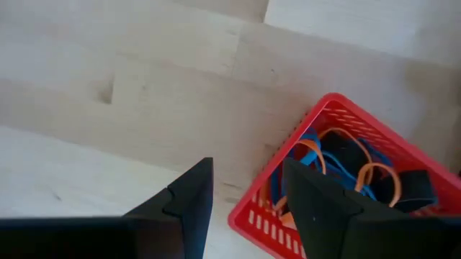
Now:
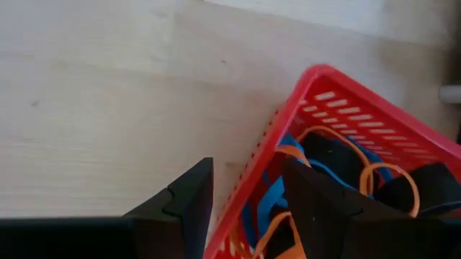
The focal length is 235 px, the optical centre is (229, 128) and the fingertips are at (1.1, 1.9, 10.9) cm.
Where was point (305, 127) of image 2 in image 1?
[329, 126]
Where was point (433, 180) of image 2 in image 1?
[413, 182]
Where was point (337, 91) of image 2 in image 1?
[347, 110]
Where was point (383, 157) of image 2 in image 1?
[388, 159]
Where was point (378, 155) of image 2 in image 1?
[384, 154]
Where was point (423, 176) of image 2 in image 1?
[407, 178]
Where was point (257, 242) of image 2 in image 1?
[278, 200]
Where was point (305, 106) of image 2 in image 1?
[329, 112]
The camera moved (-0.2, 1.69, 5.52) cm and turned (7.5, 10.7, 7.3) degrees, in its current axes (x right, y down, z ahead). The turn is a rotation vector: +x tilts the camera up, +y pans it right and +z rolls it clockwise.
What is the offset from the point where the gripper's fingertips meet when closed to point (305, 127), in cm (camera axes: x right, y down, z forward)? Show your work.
Same point in image 1: (329, 126)
Lens distortion: small
Corrected for the turn = (329, 126) rotated by (-7.5, -10.7, -7.3) degrees = (282, 147)
Parallax in x = 282 - 305 = -23 px
Pixels from centre = 282 - 229 = 53 px
Depth = (focal length * move right - pixels from centre * move ahead) / parallax = (235 * (-0.2) - 53 * 5.52) / (-23) = (-47 - 292.56) / (-23) = -339.56 / (-23) = 14.8 cm
Right of the camera = (x - centre x) * depth / focal length = (305 - 229) * 14.8 / 235 = 4.8 cm
Down from the camera = (y - centre y) * depth / focal length = (127 - 128) * 14.8 / 235 = -0.1 cm
Offset = (right, down, depth) - fingertips = (4.8, -0.1, 14.8) - (1.1, 1.9, 10.9) = (3.7, -2.0, 3.9) cm
Between the fingers? no
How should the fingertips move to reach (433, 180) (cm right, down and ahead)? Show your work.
Same point in image 1: (413, 182)
Lens distortion: small
Corrected for the turn = (413, 182) rotated by (-7.5, -10.7, -7.3) degrees = (361, 188)
Parallax in x = 361 - 433 = -72 px
Pixels from centre = 361 - 229 = 132 px
Depth = (focal length * move right - pixels from centre * move ahead) / parallax = (235 * (-0.2) - 132 * 5.52) / (-72) = (-47 - 728.64) / (-72) = -775.64 / (-72) = 10.8 cm
Right of the camera = (x - centre x) * depth / focal length = (433 - 229) * 10.8 / 235 = 9.4 cm
Down from the camera = (y - centre y) * depth / focal length = (180 - 128) * 10.8 / 235 = 2.4 cm
Offset = (right, down, depth) - fingertips = (9.4, 2.4, 10.8) - (1.1, 1.9, 10.9) = (8.3, 0.5, -0.1) cm
Between the fingers? no
